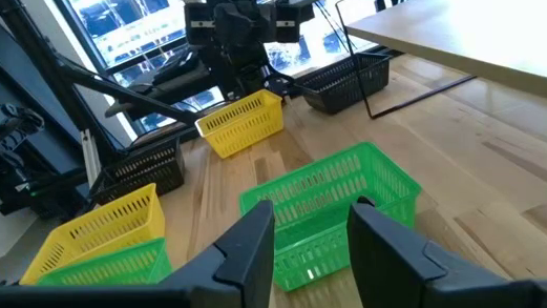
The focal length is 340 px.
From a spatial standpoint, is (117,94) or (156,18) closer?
(117,94)

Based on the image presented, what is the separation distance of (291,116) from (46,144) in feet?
7.789

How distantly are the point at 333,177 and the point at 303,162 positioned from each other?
0.126 meters

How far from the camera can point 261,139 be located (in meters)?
0.620

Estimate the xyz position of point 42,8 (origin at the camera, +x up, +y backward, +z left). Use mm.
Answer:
(994, -2346, 1583)

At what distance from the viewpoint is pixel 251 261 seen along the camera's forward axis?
2.57 inches

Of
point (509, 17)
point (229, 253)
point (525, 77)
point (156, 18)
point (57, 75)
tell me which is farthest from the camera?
point (156, 18)

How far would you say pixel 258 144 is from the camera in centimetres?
61.0

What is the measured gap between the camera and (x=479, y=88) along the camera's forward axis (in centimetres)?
49.5

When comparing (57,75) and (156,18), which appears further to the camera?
(156,18)

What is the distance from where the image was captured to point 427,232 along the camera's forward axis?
0.304 metres

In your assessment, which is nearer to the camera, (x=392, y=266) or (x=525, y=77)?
(x=392, y=266)

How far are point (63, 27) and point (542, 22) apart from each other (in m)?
2.883

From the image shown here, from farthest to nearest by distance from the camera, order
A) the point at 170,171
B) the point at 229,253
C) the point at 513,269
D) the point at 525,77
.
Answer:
the point at 170,171, the point at 513,269, the point at 525,77, the point at 229,253

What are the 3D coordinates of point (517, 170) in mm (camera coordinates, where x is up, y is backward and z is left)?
(-17, -328, -240)

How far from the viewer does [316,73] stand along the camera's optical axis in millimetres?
762

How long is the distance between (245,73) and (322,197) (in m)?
0.422

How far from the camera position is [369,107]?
22.05 inches

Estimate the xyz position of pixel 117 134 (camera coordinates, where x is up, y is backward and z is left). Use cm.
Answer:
(5.1, -87.0, 39.7)

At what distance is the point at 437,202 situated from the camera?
332 mm

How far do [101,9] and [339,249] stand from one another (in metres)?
3.065

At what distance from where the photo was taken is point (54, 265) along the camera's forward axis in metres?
0.427

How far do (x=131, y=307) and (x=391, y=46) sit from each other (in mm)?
374
